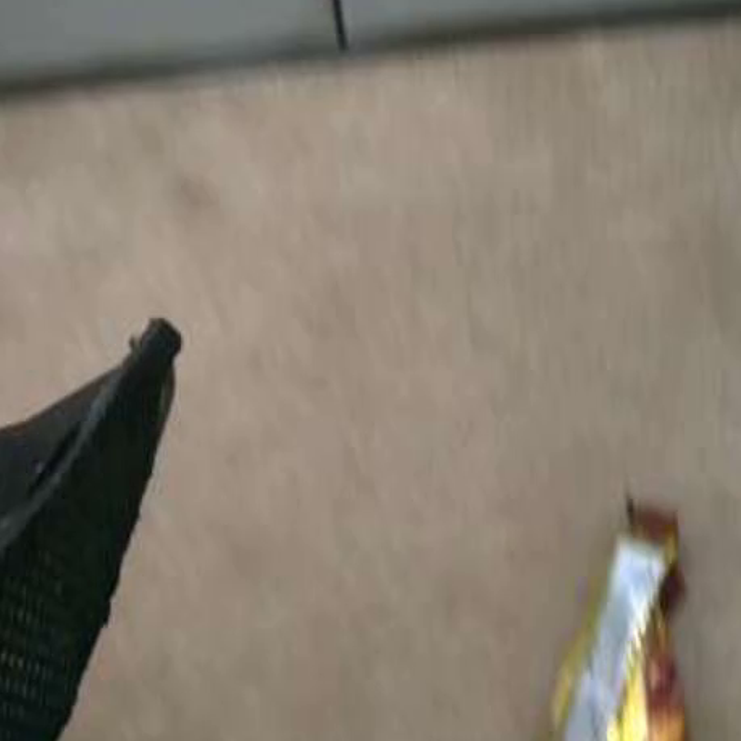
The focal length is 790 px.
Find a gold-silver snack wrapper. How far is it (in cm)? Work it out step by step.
Location: (620, 706)
Edge pixels: (556, 687), (685, 716)
Apparent span = √((685 - 556)² + (716 - 687)²) = 132 px
Physical span ≈ 5.9 cm
Depth = focal length × physical span / apparent span = 790 × 5.9 / 132 = 35.3 cm
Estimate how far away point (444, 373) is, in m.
0.485
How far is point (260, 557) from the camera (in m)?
0.426
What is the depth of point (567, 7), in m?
0.669
